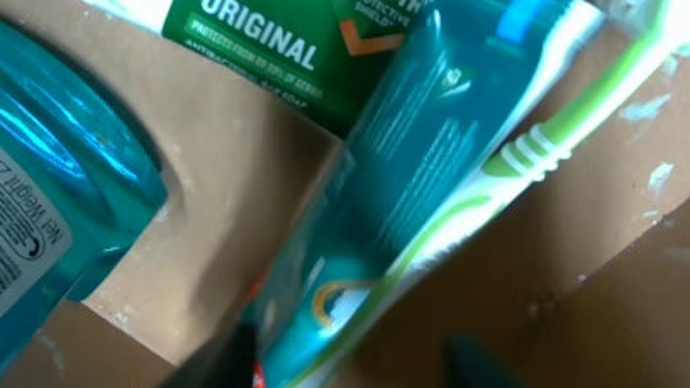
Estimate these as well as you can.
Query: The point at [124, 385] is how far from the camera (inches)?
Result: I'd estimate 6.1 inches.
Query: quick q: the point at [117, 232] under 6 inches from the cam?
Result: yes
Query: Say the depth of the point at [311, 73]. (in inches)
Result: Looks like 3.9 inches.
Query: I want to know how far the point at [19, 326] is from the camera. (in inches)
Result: Looks like 3.4 inches.
